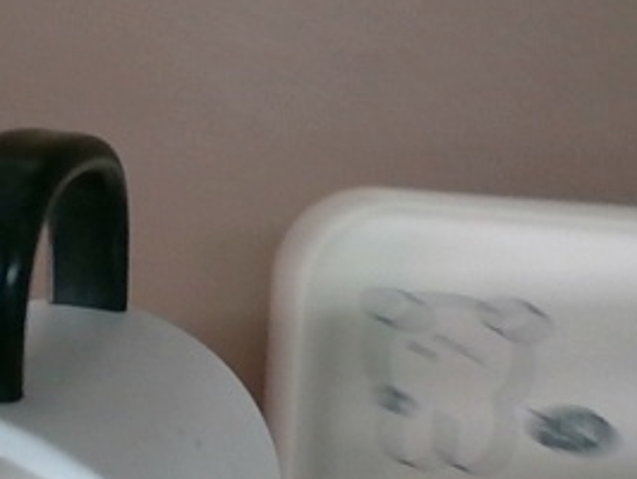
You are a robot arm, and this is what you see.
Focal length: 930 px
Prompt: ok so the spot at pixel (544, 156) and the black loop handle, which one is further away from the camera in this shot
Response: the spot at pixel (544, 156)

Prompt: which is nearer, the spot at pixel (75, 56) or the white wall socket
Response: can't see any white wall socket

